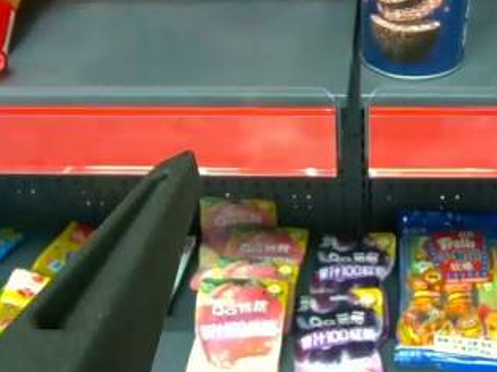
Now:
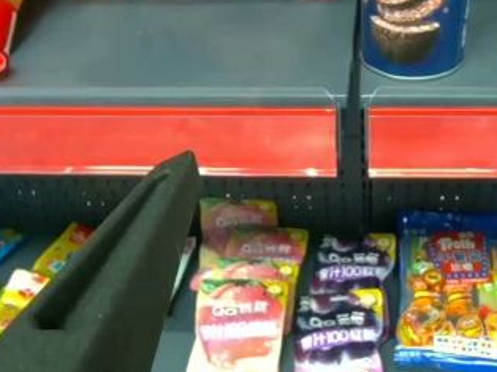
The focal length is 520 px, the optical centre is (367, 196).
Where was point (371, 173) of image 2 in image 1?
[371, 173]
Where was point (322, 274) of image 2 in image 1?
[321, 274]
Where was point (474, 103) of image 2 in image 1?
[474, 103]
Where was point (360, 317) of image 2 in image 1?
[359, 316]
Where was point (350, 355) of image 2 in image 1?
[350, 354]
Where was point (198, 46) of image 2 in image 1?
[197, 45]
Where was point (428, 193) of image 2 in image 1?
[428, 193]
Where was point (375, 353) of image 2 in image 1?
[375, 353]
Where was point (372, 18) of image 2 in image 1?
[372, 17]
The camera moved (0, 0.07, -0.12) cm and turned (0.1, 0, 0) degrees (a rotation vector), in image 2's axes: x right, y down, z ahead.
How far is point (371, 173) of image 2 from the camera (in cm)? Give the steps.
Same point in image 1: (371, 173)
Lens distortion: small
With the camera's turn undone = (371, 173) rotated by (-0.1, 0, 0) degrees = (371, 174)
Disparity in y = 174 - 173 = 1 px, too small to triangulate
Depth ~ 30.6 cm
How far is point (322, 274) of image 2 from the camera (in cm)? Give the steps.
Same point in image 1: (321, 274)
Lens distortion: small
With the camera's turn undone = (321, 274) rotated by (-0.1, 0, 0) degrees = (321, 275)
Disparity in x = 321 - 322 = -1 px, too small to triangulate
Depth ~ 69.2 cm
